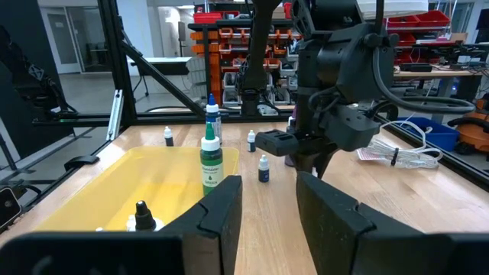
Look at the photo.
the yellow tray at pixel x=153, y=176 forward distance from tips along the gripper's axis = 28.8 centimeters.
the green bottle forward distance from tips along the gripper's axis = 23.6 centimeters.
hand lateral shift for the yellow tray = Left: 17.4 centimeters.
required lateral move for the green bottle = Left.
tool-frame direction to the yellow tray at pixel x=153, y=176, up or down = Down.
